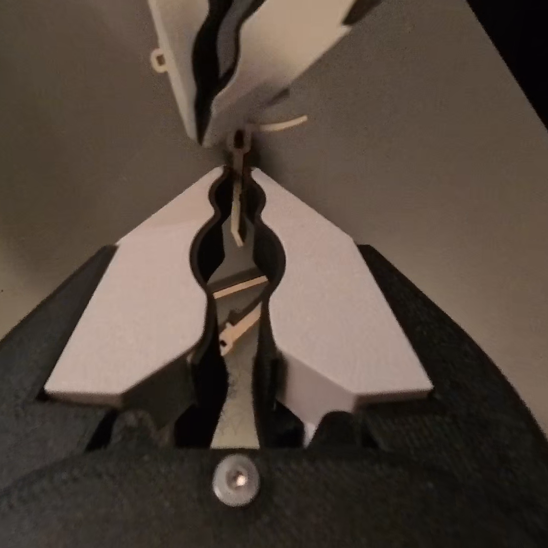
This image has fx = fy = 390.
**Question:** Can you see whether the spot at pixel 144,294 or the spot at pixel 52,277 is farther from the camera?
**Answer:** the spot at pixel 52,277

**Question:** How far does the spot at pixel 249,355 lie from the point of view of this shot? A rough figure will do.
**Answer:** roughly 174 mm

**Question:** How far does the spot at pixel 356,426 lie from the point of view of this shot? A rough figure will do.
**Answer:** roughly 65 mm

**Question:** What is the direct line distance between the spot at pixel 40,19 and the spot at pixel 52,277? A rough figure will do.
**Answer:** roughly 101 mm

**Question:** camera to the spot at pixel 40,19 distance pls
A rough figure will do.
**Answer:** roughly 127 mm

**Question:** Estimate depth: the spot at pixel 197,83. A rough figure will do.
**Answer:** roughly 110 mm

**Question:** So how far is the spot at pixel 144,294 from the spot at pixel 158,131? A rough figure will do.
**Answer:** roughly 87 mm

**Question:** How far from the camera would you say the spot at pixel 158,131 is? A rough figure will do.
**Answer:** roughly 143 mm

